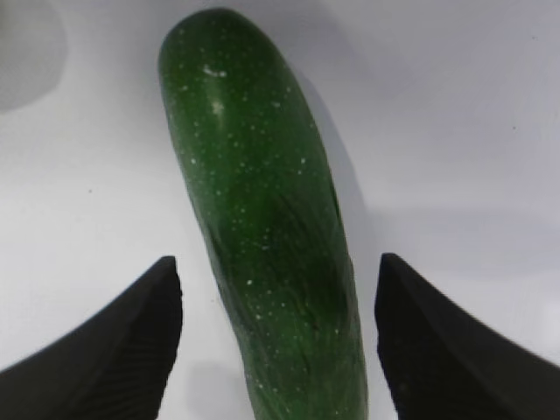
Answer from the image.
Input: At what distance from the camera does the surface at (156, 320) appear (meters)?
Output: 0.095 meters
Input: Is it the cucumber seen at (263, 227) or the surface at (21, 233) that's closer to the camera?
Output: the cucumber seen at (263, 227)
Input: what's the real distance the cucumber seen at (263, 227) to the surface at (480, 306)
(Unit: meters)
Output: 0.120 meters
